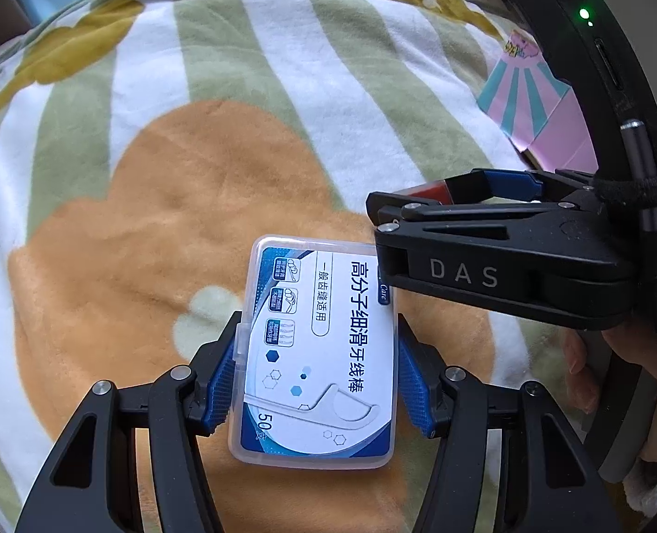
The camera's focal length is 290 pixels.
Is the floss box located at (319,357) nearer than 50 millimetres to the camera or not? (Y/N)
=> N
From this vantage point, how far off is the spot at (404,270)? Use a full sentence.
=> The spot at (404,270) has a depth from the camera of 93 millimetres.
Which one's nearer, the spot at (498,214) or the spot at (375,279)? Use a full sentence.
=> Out of the spot at (498,214) and the spot at (375,279), closest to the camera is the spot at (498,214).
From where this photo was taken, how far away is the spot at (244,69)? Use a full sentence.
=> The distance from the camera to the spot at (244,69) is 180 millimetres.
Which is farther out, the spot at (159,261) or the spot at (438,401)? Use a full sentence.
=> For the spot at (159,261) versus the spot at (438,401), the deeper object is the spot at (159,261).
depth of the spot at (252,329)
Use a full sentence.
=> The camera is separated from the spot at (252,329) by 97 millimetres.
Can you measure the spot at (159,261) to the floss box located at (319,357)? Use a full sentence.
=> The distance of the spot at (159,261) from the floss box located at (319,357) is about 94 millimetres.
